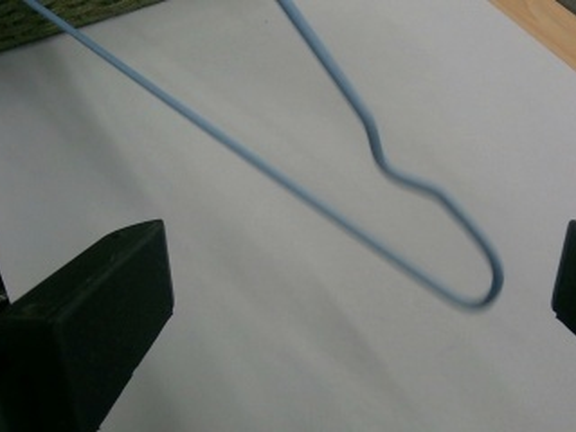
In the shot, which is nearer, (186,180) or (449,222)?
(449,222)

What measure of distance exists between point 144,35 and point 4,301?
0.259 metres

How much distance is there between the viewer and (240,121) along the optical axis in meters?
0.333

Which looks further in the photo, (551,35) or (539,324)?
(551,35)

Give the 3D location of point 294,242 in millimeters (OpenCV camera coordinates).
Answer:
(5, 19, 285)

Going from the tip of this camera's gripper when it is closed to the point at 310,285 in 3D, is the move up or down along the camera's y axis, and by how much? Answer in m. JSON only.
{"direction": "down", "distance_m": 0.042}

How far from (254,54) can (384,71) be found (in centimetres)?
12.0

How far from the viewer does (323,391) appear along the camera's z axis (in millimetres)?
242

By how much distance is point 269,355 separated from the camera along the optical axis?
0.253 metres

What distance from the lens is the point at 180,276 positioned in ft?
0.913

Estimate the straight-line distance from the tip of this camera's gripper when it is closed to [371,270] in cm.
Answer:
17.1

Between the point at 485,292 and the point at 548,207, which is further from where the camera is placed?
the point at 548,207

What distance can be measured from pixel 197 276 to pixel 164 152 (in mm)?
109

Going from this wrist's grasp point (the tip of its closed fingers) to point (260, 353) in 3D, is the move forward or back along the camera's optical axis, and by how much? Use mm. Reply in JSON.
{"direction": "forward", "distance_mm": 142}

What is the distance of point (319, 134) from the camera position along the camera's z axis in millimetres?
325

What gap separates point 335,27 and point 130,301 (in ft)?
1.211

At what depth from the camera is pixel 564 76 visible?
0.346 m

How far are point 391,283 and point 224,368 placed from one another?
12.4 centimetres

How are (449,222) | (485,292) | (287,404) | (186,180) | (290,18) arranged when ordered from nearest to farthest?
(287,404) → (485,292) → (449,222) → (186,180) → (290,18)

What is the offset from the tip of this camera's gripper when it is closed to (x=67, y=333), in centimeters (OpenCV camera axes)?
(-5.1, 1.1, -5.1)

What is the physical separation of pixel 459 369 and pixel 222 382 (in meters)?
0.151

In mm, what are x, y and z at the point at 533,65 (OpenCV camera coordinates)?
(235, -144, 353)

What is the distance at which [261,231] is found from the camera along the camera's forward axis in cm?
29.0

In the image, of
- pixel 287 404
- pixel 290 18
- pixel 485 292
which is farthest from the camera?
pixel 290 18

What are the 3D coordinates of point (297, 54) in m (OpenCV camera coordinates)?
(0.010, -0.150, 0.363)

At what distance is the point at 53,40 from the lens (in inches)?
14.73

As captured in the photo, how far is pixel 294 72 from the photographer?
354 mm
